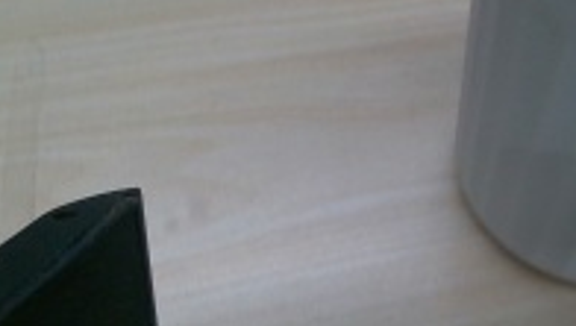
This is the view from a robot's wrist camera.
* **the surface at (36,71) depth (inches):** 9.2
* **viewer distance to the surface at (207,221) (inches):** 7.5
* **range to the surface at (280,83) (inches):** 8.5
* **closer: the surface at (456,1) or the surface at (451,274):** surface at (451,274)
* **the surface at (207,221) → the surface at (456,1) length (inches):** 4.7
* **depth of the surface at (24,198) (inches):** 8.0
